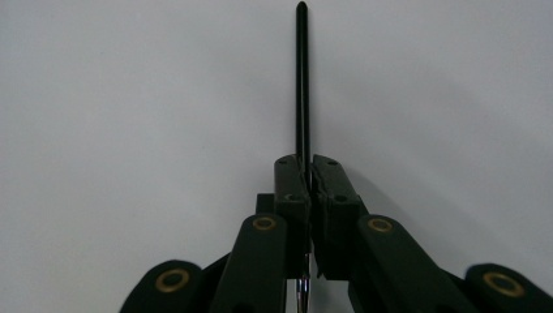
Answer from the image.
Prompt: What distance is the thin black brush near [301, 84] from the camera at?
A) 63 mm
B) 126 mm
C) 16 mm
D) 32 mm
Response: B)

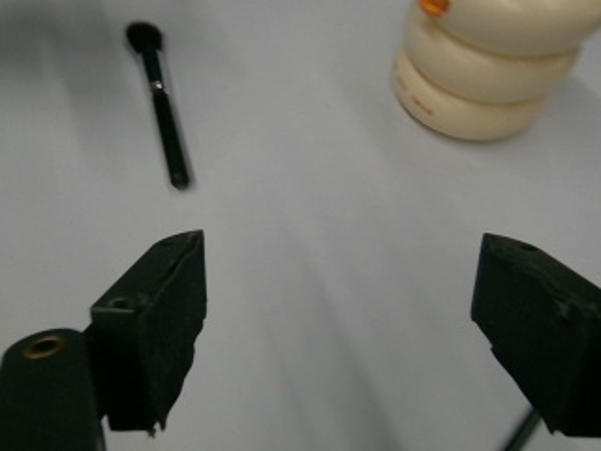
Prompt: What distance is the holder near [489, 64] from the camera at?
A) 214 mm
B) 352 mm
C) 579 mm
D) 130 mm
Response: A)

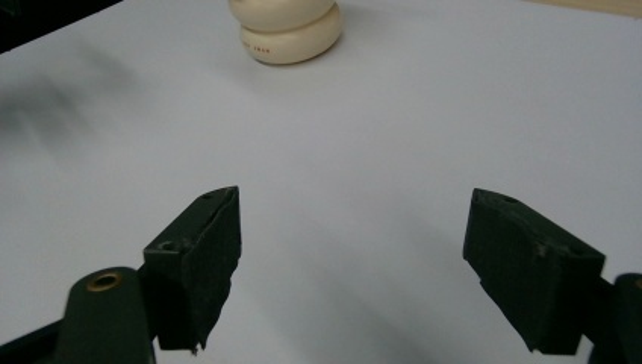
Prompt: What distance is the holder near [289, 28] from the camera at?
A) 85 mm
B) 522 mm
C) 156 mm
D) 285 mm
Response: D)

